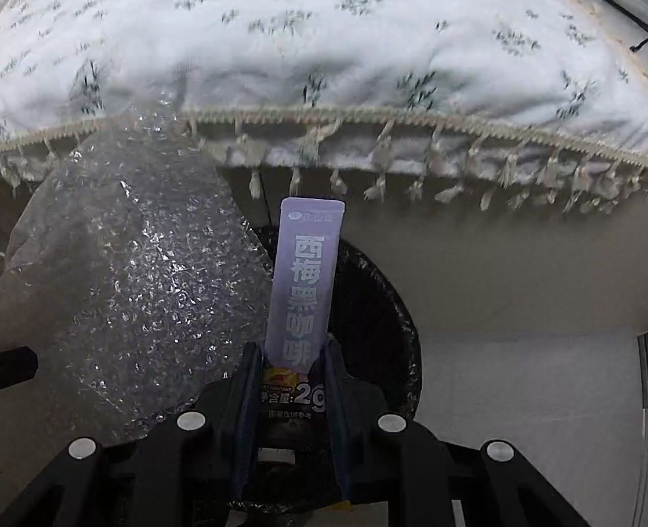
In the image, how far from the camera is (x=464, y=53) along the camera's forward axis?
0.557 ft

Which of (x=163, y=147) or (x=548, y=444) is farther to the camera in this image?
(x=548, y=444)

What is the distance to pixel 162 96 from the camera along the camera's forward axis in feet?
0.586

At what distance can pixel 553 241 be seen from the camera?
0.361 metres

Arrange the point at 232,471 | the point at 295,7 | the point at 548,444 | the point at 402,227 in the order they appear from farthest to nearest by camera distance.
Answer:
1. the point at 548,444
2. the point at 402,227
3. the point at 295,7
4. the point at 232,471

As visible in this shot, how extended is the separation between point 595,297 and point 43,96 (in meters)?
0.795

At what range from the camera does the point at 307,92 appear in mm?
182

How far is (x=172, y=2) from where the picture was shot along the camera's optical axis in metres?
0.204

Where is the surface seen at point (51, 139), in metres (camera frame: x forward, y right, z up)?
(0.192, -0.195, 0.092)

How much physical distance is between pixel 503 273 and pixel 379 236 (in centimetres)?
20.2

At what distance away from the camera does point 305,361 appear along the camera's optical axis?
0.406 ft

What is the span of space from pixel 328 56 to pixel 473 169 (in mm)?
123

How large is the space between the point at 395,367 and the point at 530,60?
0.292m

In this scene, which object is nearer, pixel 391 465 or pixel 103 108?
pixel 391 465

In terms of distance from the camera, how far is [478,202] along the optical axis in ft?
0.887

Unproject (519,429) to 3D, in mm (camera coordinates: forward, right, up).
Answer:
(826, 563, -463)

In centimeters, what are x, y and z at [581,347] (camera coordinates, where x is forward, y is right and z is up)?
(90.6, 83.2, -26.3)

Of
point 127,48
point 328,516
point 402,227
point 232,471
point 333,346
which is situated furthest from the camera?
point 328,516

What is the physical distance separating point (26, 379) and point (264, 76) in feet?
0.693

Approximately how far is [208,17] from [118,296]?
0.608ft

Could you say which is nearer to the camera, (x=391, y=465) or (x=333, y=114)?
(x=391, y=465)

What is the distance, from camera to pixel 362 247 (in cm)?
40.1

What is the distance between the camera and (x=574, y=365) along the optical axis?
888 millimetres
